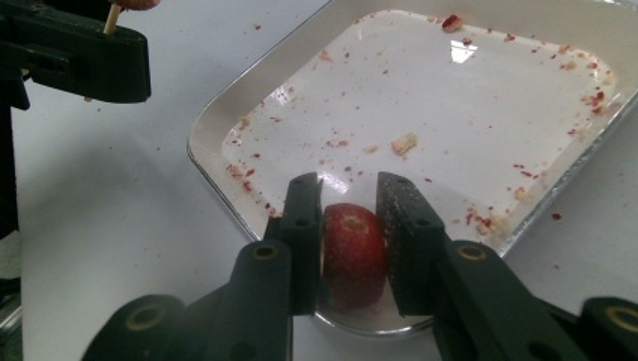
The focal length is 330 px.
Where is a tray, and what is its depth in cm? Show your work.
Pixel: (507, 91)
Edge pixels: (194, 127), (614, 127)
Apparent size = 614 − 194 = 420 px
True size ≈ 16.6 cm
Distance = focal length × true size ÷ apparent size = 330 × 16.6 ÷ 420 = 13.0 cm
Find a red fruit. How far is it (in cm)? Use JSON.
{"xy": [355, 259], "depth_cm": 7.8}
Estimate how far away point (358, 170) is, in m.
0.13
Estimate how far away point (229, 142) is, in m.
0.17
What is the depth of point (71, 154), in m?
0.24
